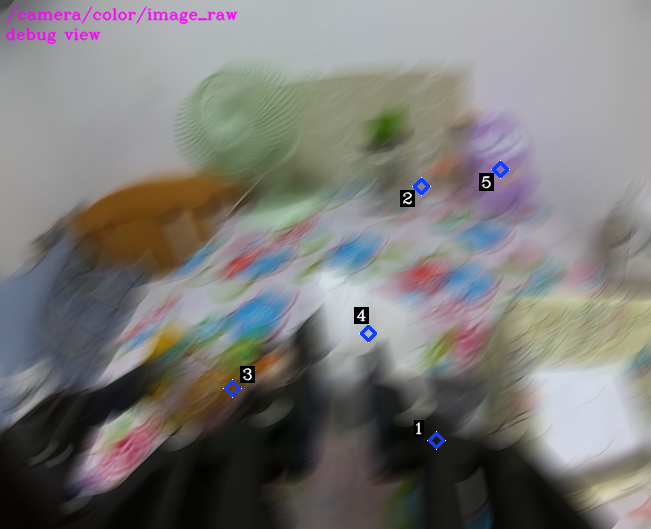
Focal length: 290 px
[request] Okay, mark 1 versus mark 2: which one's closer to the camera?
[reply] mark 1
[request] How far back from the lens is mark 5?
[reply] 46.4 centimetres
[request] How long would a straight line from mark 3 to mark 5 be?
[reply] 56.6 centimetres
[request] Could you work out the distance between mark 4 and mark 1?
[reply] 6.5 centimetres
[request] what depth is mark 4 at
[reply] 12.3 centimetres
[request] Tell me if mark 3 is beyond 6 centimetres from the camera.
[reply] yes
